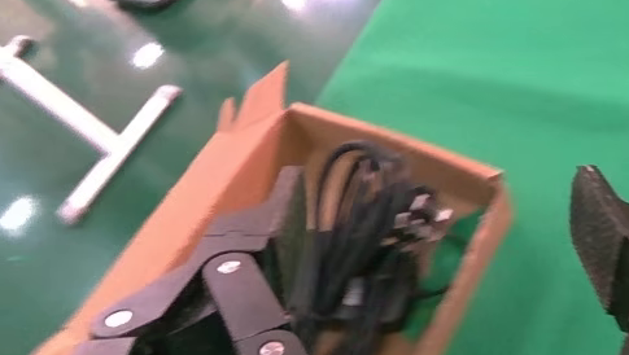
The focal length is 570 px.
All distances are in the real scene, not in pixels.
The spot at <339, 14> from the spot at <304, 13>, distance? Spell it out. One hundred eighteen millimetres
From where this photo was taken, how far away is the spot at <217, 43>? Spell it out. One thousand nine hundred twenty-one millimetres
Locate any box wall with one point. <464, 267>
